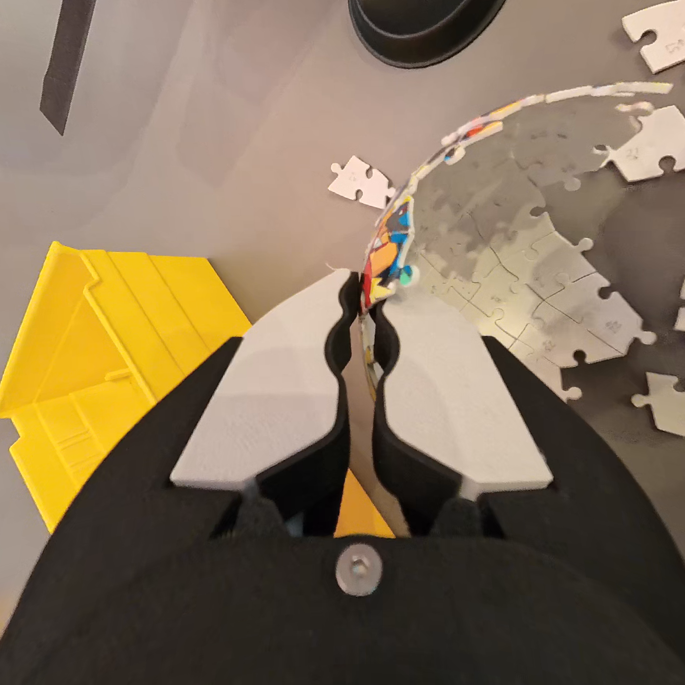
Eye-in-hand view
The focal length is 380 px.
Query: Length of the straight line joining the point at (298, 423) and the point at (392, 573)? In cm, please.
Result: 3.1 cm
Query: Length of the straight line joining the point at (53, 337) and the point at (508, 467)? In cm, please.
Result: 32.7 cm
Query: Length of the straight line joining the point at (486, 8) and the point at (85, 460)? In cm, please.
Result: 43.3 cm
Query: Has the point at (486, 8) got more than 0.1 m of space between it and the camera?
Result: yes
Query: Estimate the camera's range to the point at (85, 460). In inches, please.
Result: 14.1 in
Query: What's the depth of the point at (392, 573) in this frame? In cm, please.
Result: 5.2 cm
